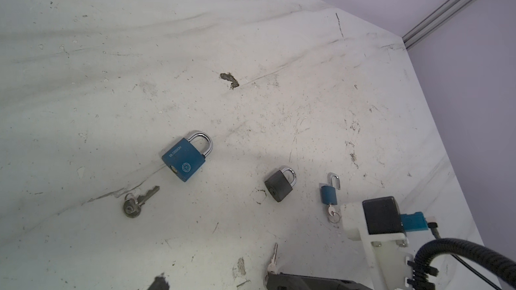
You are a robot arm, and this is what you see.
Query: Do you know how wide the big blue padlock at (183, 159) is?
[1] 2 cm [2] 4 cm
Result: [2] 4 cm
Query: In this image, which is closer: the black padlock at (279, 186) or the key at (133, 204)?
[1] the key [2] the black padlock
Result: [1] the key
